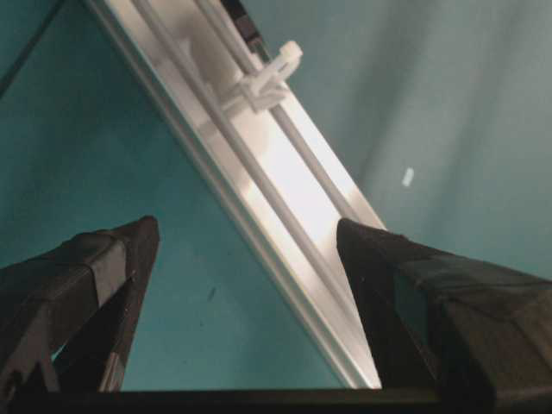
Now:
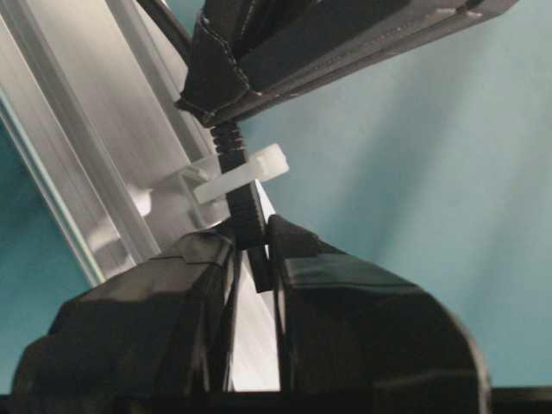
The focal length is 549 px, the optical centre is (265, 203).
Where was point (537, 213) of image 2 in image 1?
[495, 114]
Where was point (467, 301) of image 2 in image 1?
[446, 174]
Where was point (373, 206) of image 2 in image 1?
[369, 112]
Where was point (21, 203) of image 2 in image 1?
[149, 116]
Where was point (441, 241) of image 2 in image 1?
[421, 134]
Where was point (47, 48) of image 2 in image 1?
[158, 20]
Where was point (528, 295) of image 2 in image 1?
[494, 170]
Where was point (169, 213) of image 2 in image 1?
[237, 106]
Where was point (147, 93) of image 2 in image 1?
[217, 40]
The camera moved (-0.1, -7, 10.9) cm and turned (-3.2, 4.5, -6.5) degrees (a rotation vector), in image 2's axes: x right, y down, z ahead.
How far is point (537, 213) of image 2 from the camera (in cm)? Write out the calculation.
Same point in image 1: (495, 114)
Lens distortion: small
Corrected for the turn = (495, 114) rotated by (3.2, -4.5, 6.5) degrees = (458, 109)
Disparity in y = 109 − 213 = -104 px
Pixels from centre = 109 − 203 = -94 px
Depth = (focal length × move down − pixels from centre × move ahead) ÷ disparity = (549 × (-7) − (-94) × 10.9) ÷ (-104) = (-3843 − (-1024.6)) ÷ (-104) = -2818.4 ÷ (-104) = 27.1 cm
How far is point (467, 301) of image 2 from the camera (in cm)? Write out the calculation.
Same point in image 1: (446, 174)
Lens distortion: small
Corrected for the turn = (446, 174) rotated by (3.2, -4.5, 6.5) degrees = (404, 162)
Disparity in y = 162 − 301 = -139 px
Pixels from centre = 162 − 203 = -41 px
Depth = (focal length × move down − pixels from centre × move ahead) ÷ disparity = (549 × (-7) − (-41) × 10.9) ÷ (-139) = (-3843 − (-446.9)) ÷ (-139) = -3396.1 ÷ (-139) = 24.4 cm
